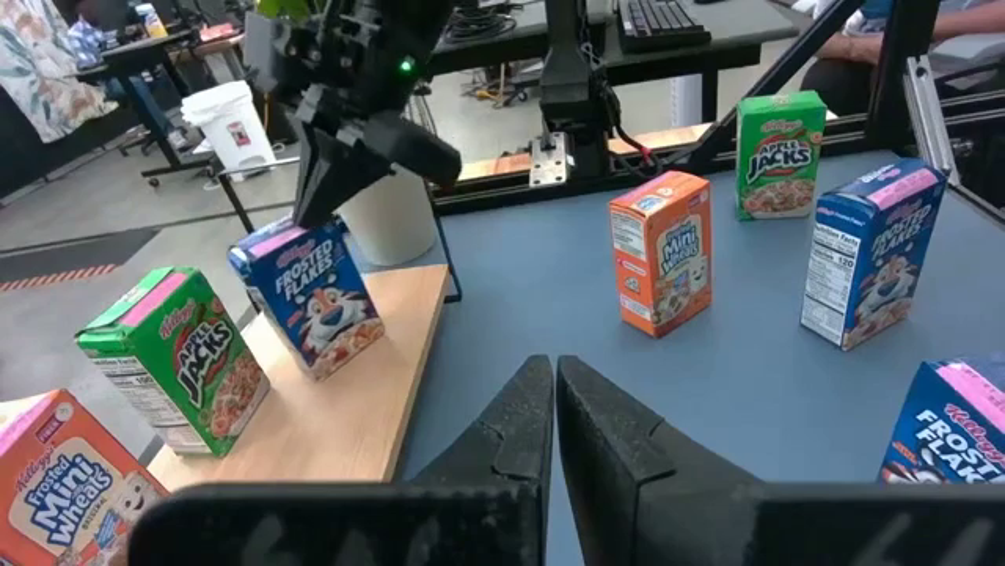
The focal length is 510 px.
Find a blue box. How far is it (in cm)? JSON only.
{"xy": [877, 213], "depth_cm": 32.3}
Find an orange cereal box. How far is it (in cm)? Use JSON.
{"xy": [661, 214], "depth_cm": 38.1}
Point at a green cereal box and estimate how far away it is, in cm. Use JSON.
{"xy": [162, 343], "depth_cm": 32.2}
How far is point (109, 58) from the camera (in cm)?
315.8
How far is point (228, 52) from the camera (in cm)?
354.0
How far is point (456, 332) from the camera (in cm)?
50.0
